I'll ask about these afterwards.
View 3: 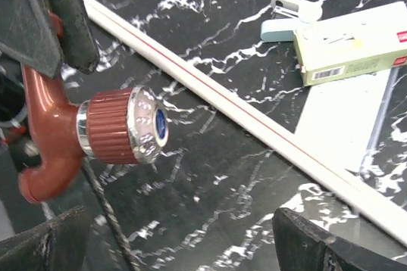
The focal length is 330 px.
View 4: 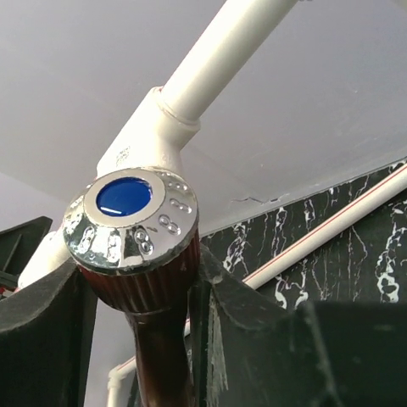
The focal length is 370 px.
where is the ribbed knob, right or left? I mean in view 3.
left
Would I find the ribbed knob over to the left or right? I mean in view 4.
left
